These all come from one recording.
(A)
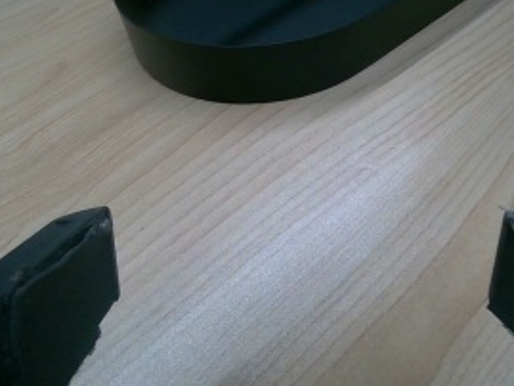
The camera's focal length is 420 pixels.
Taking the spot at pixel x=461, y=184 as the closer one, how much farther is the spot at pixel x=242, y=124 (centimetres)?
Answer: Approximately 3.2 cm
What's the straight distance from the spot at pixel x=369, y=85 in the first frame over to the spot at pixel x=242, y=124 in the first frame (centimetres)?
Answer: Approximately 6.4 cm
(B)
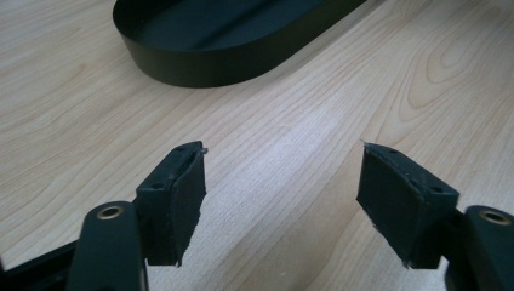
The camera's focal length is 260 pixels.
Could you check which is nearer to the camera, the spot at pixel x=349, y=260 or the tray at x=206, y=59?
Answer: The spot at pixel x=349, y=260
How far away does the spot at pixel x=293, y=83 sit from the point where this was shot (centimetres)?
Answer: Approximately 18.8 cm
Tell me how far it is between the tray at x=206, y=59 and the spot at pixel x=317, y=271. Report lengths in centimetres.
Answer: Approximately 14.0 cm
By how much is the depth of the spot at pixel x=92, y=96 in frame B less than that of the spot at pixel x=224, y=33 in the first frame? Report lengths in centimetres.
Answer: 3.6 cm
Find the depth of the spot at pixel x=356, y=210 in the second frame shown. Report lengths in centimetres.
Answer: Approximately 13.2 cm
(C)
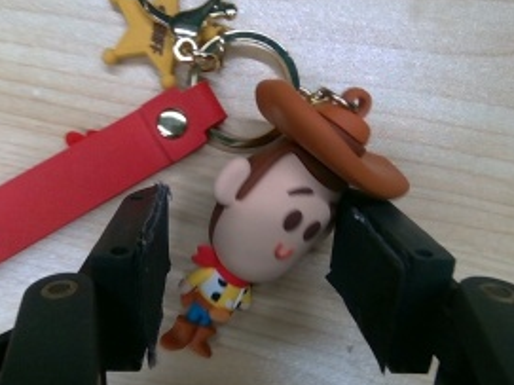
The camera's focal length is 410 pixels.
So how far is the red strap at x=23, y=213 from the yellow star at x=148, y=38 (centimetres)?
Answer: Approximately 5.5 cm
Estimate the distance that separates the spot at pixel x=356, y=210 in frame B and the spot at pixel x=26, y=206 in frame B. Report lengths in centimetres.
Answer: Approximately 17.9 cm
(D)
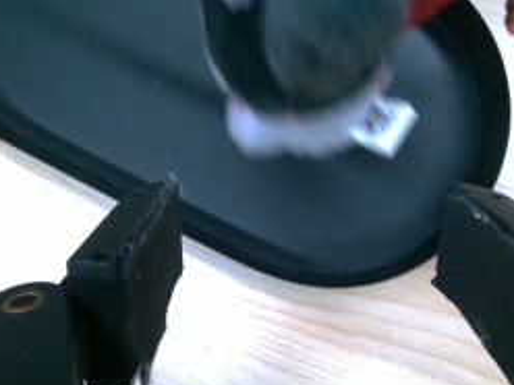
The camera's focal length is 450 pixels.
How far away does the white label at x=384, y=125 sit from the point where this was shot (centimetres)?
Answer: Approximately 22.0 cm
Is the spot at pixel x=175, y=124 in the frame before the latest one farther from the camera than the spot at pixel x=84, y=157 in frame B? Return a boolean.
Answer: False
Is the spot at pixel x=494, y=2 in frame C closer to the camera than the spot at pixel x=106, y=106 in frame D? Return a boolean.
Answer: True
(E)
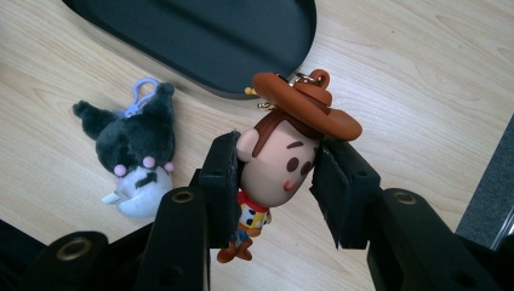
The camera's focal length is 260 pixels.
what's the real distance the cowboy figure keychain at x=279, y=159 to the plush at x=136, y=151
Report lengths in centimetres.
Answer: Approximately 19.1 cm
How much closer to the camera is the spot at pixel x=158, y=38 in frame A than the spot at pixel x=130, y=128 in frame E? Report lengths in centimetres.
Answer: 5.2 cm
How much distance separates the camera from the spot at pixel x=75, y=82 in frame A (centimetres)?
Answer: Approximately 22.2 cm
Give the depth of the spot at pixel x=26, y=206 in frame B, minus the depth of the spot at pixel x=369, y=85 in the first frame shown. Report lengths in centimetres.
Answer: -5.3 cm
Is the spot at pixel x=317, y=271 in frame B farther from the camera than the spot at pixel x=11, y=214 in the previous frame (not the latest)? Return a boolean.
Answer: False
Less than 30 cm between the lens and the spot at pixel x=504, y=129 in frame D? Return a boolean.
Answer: True
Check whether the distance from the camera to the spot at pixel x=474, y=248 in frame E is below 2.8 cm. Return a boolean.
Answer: False
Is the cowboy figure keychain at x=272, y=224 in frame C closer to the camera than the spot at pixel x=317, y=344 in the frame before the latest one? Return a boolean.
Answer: True
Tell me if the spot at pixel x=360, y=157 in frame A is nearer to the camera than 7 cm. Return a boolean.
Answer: False
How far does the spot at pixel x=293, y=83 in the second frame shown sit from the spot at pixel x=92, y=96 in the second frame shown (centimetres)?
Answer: Approximately 14.9 cm
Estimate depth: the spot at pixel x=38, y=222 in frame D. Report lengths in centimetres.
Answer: Approximately 24.2 cm
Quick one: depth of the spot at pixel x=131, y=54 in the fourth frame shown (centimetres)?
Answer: Approximately 23.5 cm
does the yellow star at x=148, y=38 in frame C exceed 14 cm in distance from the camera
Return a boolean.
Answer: False
